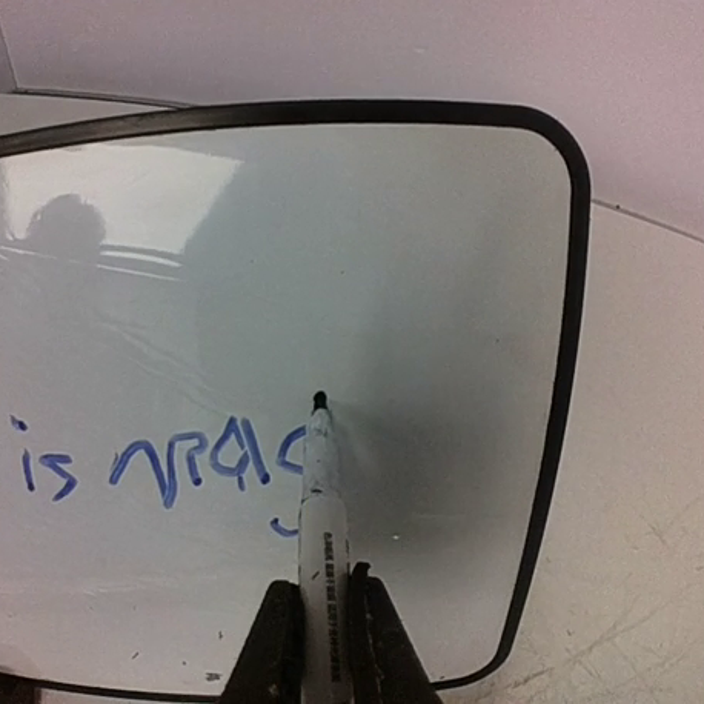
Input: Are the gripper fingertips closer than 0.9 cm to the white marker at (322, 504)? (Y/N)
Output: N
